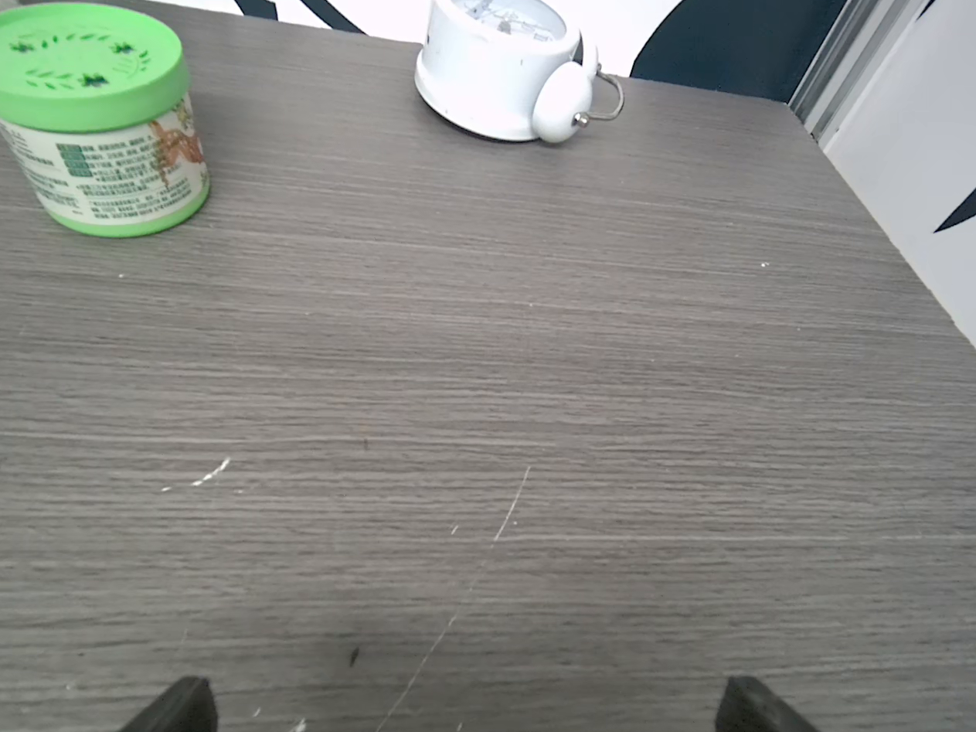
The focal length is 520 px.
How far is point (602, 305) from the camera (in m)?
0.23
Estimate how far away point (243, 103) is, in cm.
28.1
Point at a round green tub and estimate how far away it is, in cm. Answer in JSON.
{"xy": [82, 123], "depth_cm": 17.2}
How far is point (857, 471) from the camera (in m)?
0.20
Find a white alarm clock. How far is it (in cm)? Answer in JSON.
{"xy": [504, 70], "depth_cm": 27.7}
